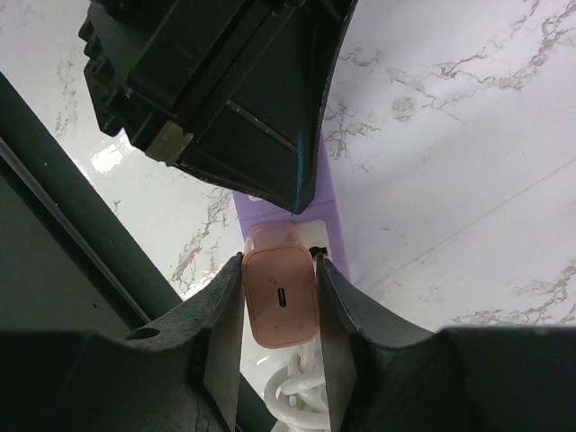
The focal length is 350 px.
Prompt: From the camera's point of view, which is nearer: the pink plug at [281, 292] or the surface at [149, 59]?
A. the pink plug at [281, 292]
B. the surface at [149, 59]
Response: B

Prompt: Is the surface at [323, 220] nearer the camera than the surface at [420, 334] is?
A. No
B. Yes
Response: A

Prompt: How long would a straight line from the pink plug at [281, 292] to the surface at [149, 59] be?
A. 0.091 meters
B. 0.130 meters
C. 0.063 meters
D. 0.188 meters
Response: A

Prompt: What's the straight distance from the surface at [355, 249] over to the surface at [365, 221]?
A. 0.018 meters
B. 0.038 meters
C. 0.081 meters
Response: A

Prompt: Does the surface at [126, 153] fall at a range of less than 0.4 meters from the camera?
A. No
B. Yes
Response: B

Prompt: For this image, determine the depth of the surface at [355, 249].
A. 0.208 meters
B. 0.101 meters
C. 0.145 meters
Response: A

Prompt: How much distance lies between the surface at [126, 153] and the surface at [323, 220], point to point?
A. 0.115 meters
B. 0.029 meters
C. 0.058 meters
D. 0.015 meters
Response: A

Prompt: Measure how far the surface at [420, 334] and the surface at [466, 245] are from each other.
A. 0.096 meters
B. 0.441 meters
C. 0.265 meters
D. 0.160 meters
Response: D

